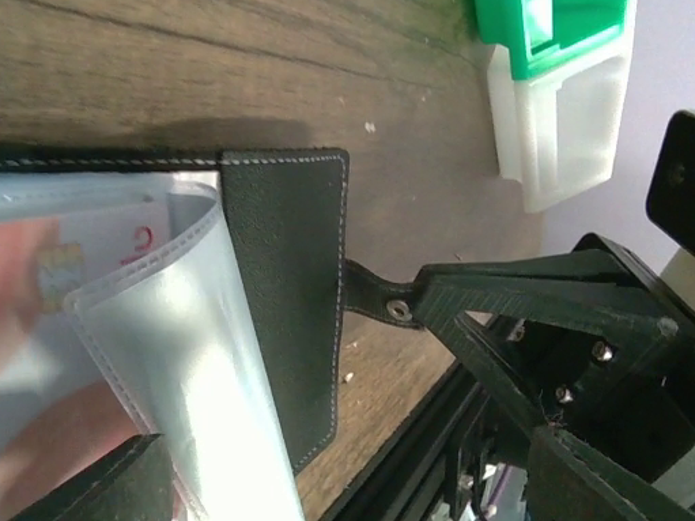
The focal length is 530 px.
the point at (x=97, y=419) range from camera	9.8 centimetres.
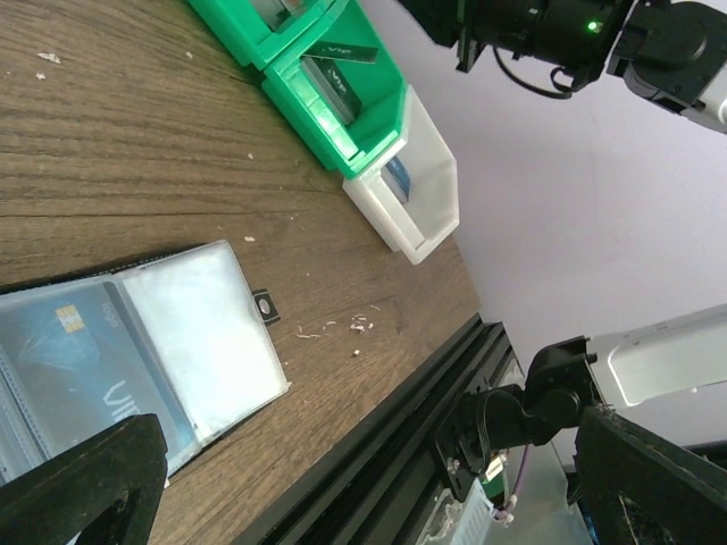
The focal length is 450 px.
the dark blue card located at (x=68, y=352) range from camera	17.8 centimetres.
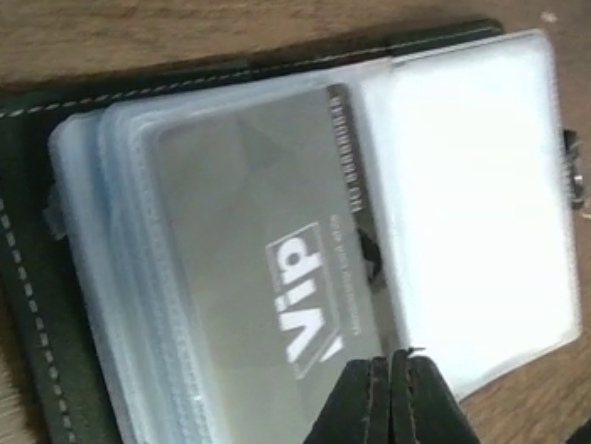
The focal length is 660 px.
the grey credit card located at (x=254, y=235) range from camera	13.4 centimetres.
